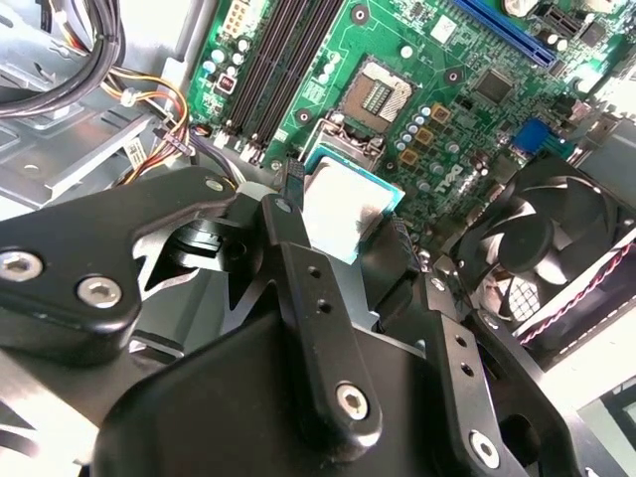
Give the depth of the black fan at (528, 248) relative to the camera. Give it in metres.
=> about 0.216 m
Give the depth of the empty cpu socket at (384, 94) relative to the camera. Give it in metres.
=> about 0.271 m
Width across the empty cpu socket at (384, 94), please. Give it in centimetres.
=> about 4.0 cm
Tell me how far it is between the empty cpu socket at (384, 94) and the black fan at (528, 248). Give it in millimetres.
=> about 138 mm
